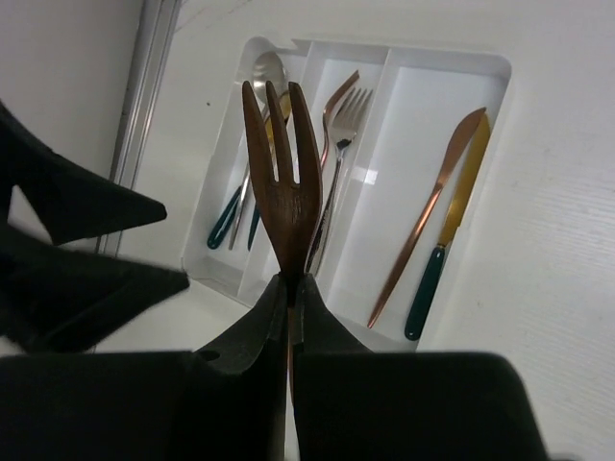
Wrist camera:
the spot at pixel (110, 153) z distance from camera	0.634 m
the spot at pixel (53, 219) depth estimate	0.243 m
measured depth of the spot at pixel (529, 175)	0.299 m
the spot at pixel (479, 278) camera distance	0.312 m
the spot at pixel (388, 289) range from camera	0.339 m
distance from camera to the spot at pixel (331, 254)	0.370 m
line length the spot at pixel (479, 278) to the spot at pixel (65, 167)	0.310 m
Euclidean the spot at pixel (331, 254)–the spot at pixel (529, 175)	0.182 m
